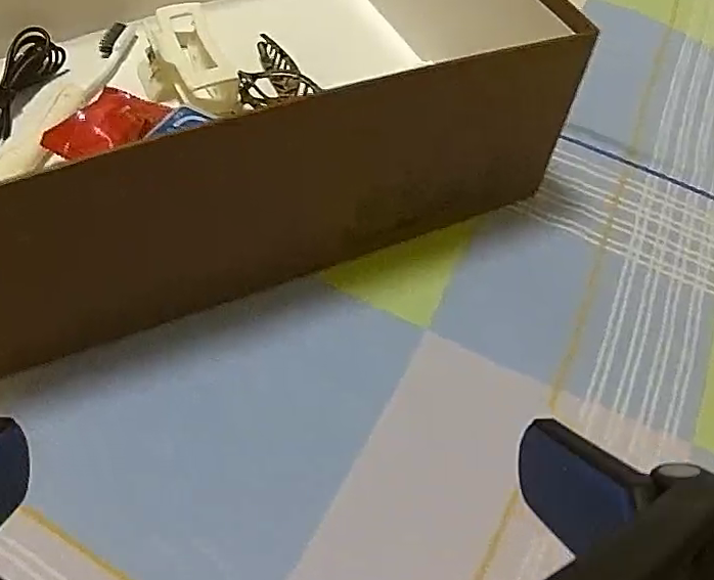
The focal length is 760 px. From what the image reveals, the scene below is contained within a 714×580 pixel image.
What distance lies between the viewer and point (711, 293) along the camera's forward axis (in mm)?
400

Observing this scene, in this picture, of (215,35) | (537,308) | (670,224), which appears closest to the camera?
(537,308)

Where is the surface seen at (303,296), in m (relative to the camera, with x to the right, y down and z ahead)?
(-0.026, 0.003, 0.374)

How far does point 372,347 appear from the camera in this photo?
1.188 ft

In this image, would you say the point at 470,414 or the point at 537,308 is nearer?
the point at 470,414

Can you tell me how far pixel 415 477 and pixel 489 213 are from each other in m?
0.159

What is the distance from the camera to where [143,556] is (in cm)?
29.4

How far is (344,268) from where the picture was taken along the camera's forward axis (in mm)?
386

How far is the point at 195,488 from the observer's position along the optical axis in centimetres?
31.4

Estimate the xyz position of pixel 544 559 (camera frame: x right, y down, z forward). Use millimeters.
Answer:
(83, 116, 310)

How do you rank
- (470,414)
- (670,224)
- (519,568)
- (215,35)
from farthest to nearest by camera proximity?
(215,35) > (670,224) > (470,414) > (519,568)

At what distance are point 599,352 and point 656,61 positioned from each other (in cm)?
26.0

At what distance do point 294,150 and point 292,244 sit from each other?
0.063 metres

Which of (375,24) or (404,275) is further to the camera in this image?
(375,24)

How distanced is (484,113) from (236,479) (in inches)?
7.74

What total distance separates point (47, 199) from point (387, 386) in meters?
0.174

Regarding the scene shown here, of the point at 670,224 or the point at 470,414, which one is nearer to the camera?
the point at 470,414

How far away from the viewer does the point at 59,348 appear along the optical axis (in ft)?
1.094

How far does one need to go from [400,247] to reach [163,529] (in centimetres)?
18.6

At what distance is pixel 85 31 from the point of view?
0.466 m

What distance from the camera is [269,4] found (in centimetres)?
50.2

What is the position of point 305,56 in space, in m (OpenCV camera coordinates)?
(-0.032, -0.149, 0.474)

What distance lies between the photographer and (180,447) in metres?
0.324
